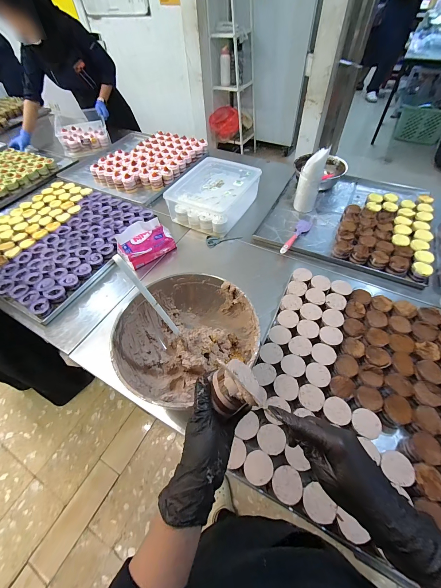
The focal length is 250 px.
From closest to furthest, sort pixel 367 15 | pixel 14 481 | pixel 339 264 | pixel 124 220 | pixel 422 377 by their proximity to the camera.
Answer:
pixel 422 377 → pixel 339 264 → pixel 124 220 → pixel 14 481 → pixel 367 15

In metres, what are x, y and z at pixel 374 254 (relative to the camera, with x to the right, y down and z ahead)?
(0.523, -0.135, 0.847)

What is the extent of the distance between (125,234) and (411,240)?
1001 millimetres

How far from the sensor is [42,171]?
4.301 feet

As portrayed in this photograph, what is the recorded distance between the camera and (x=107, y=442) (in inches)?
48.09

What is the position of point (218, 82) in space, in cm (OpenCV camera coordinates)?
(-2.1, -191.5, 225.7)

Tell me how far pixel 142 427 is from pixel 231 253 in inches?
38.05

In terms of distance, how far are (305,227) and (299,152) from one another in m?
1.544

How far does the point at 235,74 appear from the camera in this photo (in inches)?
84.08

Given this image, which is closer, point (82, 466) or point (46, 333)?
point (46, 333)

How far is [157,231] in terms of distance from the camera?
919mm

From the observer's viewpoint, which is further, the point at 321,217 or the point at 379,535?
the point at 321,217

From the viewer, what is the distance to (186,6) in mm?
1831

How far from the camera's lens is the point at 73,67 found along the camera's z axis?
58.52 inches

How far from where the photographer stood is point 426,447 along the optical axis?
51.1cm

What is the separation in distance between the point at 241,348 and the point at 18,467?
129.2 cm

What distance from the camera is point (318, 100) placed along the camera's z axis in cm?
183.7

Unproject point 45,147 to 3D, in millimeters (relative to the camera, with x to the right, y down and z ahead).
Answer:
(-1147, -960, 1640)

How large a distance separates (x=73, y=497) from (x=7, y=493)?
29.8 cm

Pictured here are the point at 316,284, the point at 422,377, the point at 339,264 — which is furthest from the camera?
the point at 339,264

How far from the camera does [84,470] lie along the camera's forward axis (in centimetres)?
114.9

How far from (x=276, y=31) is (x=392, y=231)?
215.2 cm

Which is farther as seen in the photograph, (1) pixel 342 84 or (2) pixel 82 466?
(1) pixel 342 84
